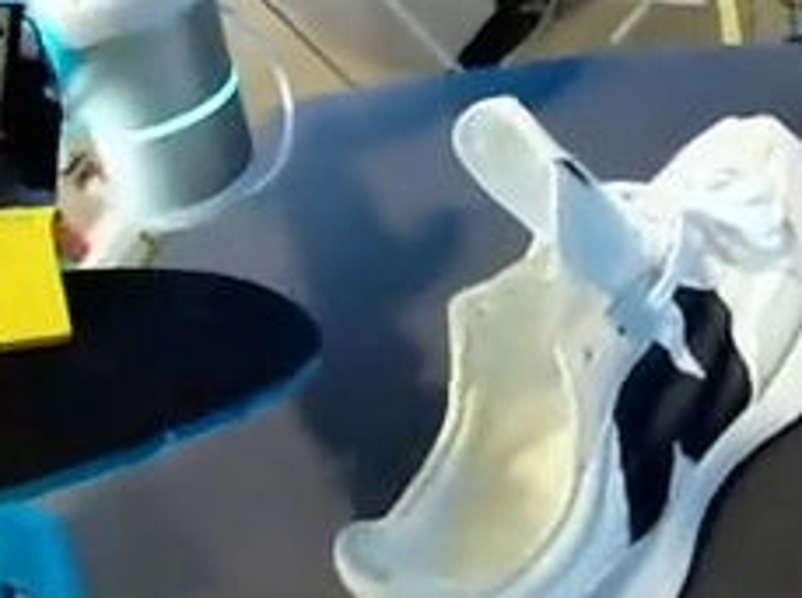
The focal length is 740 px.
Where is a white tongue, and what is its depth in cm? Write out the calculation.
Position in the image: (520, 183)
Edge pixels: (466, 111), (635, 279)
Size in the image = √((635 − 466)² + (279 − 111)²) = 238 px
Actual size ≈ 8.2 cm
Distance from the camera = focal length × actual size ÷ size in the image = 740 × 8.2 ÷ 238 = 25.5 cm
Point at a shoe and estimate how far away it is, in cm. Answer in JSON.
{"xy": [660, 326], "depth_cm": 26.2}
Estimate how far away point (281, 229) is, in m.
0.780
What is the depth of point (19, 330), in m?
0.152
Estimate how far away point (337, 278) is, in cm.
62.6
